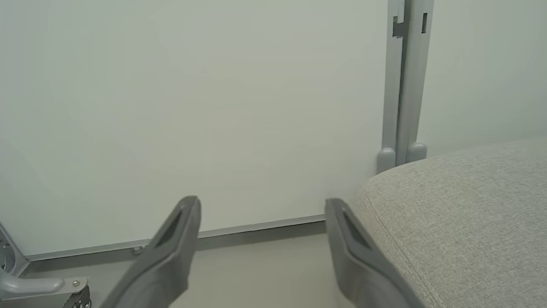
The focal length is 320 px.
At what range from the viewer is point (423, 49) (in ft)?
2.101

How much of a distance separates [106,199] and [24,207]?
0.682 feet

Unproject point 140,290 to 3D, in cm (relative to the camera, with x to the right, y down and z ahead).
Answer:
(-3.1, 3.2, 6.9)

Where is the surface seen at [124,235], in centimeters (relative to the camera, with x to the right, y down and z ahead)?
(-38.2, 20.8, 76.1)

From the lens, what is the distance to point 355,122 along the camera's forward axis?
0.689 metres

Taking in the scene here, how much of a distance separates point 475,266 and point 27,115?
2.579 feet

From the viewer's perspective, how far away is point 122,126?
2.118ft

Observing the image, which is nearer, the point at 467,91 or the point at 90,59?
the point at 90,59

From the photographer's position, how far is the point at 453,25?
62.6cm

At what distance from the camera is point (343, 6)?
1.957ft

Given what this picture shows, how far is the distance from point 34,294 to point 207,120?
56.4 centimetres

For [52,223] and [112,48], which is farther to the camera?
[52,223]

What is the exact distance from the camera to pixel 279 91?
64.8 centimetres

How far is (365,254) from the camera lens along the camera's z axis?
0.083m

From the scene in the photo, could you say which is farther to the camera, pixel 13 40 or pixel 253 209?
pixel 253 209

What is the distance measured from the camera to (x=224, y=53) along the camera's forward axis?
1.993 feet

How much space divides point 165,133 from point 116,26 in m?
0.218
